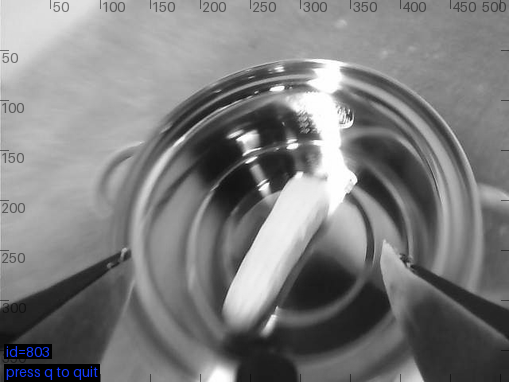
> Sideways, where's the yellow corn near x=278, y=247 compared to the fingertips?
right by 13 mm
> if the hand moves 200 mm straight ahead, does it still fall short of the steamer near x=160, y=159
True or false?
false
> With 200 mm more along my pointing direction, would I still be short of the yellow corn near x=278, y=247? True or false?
false
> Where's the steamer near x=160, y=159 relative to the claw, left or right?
left
